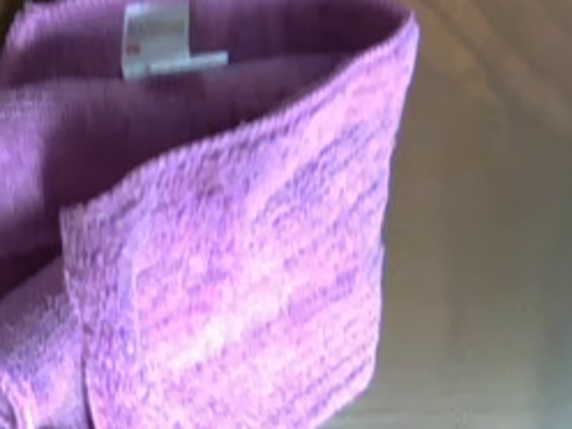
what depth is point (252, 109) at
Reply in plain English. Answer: Point (252, 109) sits 19.0 cm from the camera.
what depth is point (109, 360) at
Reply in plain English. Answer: Point (109, 360) sits 15.1 cm from the camera.
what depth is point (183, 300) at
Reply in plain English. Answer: Point (183, 300) sits 17.6 cm from the camera.
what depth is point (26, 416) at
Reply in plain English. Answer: Point (26, 416) sits 14.8 cm from the camera.
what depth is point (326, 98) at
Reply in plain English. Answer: Point (326, 98) sits 19.5 cm from the camera.
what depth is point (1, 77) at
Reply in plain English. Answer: Point (1, 77) sits 16.5 cm from the camera.
